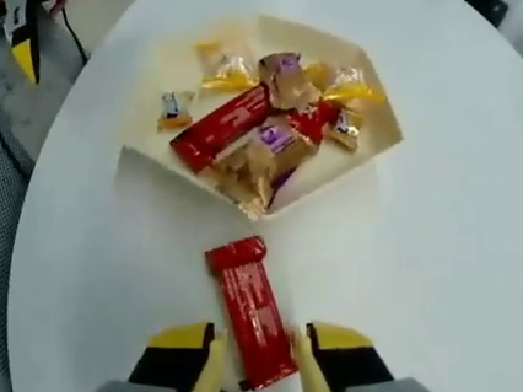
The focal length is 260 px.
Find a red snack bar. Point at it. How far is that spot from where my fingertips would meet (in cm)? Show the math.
Where the fingertips would meet: at (284, 316), depth ≈ 12.8 cm
Red snack bar: at (253, 311), depth ≈ 13.6 cm
Forward = object depth − fingertip depth = 13.6 − 12.8 = 0.8 cm
Right of the fingertips ≈ -1.7 cm
Down from the fingertips ≈ 0.1 cm
Straight-line distance = √(forward² + right² + down²) = √(0.8² + (-1.7)² + 0.1²) = 1.9 cm
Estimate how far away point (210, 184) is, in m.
0.136
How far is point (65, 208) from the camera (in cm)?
16.4
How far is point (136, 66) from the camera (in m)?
0.227
